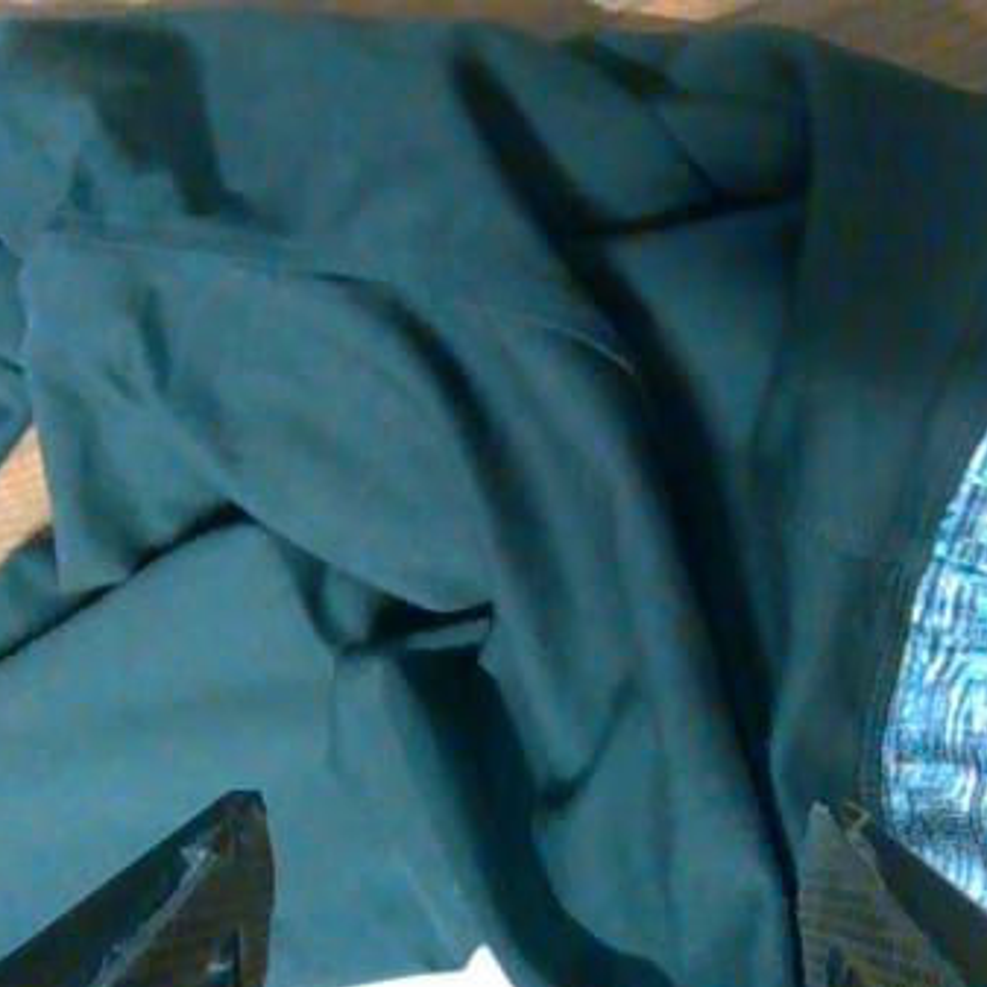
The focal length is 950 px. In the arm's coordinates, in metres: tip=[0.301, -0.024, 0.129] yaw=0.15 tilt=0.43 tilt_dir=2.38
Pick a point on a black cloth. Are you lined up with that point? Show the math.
Black cloth: at (499, 335)
Going straight down, the gripper lands at: (673, 653)
Gap right in the picture: about -0.039 m
Gap up in the picture: about 0.064 m
Picture right, in the arm's axes = (cos(yaw), sin(yaw)) = (cos(0.15), sin(0.15)) = (0.989, 0.149)
Picture up, in the arm's axes = (-sin(yaw), cos(yaw)) = (-0.149, 0.989)
Move = gap right * picture right + gap up * picture up = -0.039 * (0.989, 0.149) + 0.064 * (-0.149, 0.989) = (-0.048, 0.057) m
New position = tip + move = (0.301, -0.024) + (-0.048, 0.057) = (0.253, 0.033) m
Distance to move = sqrt((-0.048)^2 + 0.057^2) = 0.075 m
Lined up (within 0.02 m)? 0.075 >= 0.02, so no
